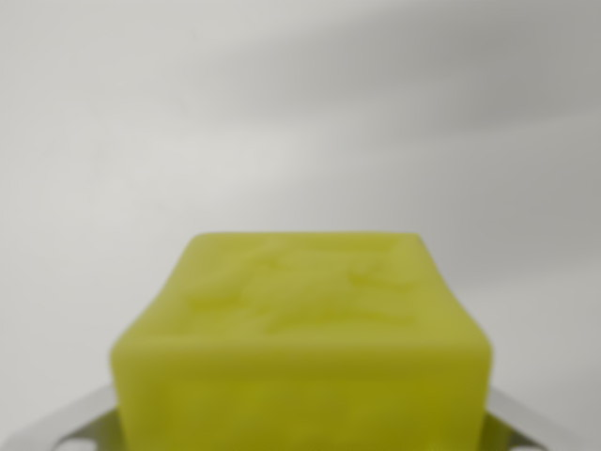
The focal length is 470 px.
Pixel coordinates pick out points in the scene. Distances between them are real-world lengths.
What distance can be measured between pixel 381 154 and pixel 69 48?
0.230 metres

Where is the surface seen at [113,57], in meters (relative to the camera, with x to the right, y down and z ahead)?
(-0.135, -0.117, 0.332)

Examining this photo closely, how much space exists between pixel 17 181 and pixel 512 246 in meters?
0.379

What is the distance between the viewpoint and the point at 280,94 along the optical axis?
0.338 metres

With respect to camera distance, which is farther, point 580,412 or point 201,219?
point 580,412

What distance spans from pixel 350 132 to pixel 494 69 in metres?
0.107

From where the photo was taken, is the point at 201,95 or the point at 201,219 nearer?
the point at 201,95

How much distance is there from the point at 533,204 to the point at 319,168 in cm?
16.3

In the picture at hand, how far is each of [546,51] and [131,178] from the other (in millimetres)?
308

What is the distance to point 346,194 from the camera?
1.177 ft

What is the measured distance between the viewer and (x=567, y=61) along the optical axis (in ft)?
1.083

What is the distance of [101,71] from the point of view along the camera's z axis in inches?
13.18

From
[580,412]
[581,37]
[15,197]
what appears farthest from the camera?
[580,412]

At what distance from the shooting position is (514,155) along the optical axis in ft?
1.145

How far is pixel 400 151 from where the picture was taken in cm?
34.9

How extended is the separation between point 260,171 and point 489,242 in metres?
0.184

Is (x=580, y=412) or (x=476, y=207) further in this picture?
(x=580, y=412)

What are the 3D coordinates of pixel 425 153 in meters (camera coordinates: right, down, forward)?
(0.086, -0.054, 0.349)

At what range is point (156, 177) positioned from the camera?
356 millimetres

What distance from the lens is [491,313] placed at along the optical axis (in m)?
0.386

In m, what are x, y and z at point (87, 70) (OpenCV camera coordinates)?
(-0.154, -0.109, 0.335)

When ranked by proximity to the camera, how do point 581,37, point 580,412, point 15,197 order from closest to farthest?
point 581,37 → point 15,197 → point 580,412

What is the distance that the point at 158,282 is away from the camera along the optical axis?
1.250 feet
